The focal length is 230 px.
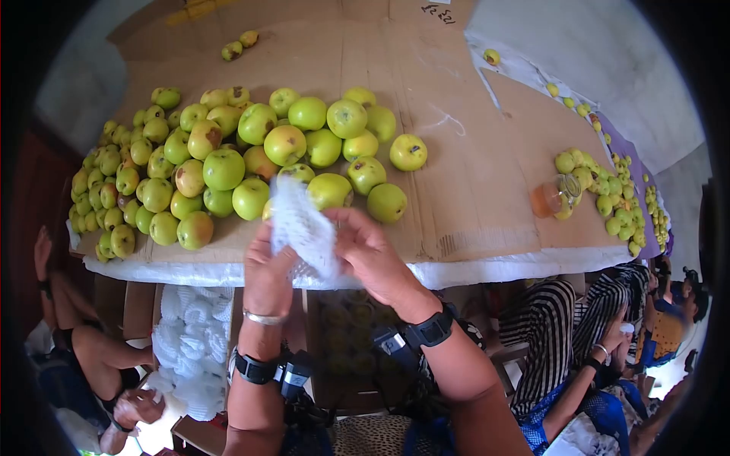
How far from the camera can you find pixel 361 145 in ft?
1.150

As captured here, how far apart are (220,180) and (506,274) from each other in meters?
0.496

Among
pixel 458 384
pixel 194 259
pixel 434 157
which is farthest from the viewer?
pixel 434 157

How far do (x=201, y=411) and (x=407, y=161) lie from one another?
72.8cm

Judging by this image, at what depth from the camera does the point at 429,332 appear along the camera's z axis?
0.772 ft

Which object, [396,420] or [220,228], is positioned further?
[220,228]

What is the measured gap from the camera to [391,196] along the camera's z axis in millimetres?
326

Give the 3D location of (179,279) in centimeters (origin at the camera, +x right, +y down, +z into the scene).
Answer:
(-33.5, 8.0, 32.4)

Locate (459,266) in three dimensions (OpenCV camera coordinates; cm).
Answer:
(16.1, 5.1, 36.5)

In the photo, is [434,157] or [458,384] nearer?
[458,384]

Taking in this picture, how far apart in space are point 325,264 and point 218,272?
9.31 inches

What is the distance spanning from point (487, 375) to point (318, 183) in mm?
347

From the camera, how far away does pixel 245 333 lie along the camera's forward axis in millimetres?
215

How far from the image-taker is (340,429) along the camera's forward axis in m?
0.269

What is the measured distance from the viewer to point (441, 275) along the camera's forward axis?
361mm

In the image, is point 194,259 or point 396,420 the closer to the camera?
point 396,420

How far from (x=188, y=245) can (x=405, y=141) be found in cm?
37.9

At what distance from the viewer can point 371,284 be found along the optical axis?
0.234 metres

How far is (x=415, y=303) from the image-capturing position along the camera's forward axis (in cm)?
23.7

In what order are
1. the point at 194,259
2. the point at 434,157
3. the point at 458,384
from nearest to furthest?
the point at 458,384, the point at 194,259, the point at 434,157

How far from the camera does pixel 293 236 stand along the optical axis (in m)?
0.218

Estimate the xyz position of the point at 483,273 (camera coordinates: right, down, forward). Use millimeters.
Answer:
(210, 64, 366)

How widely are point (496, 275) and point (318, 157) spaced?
14.40 inches
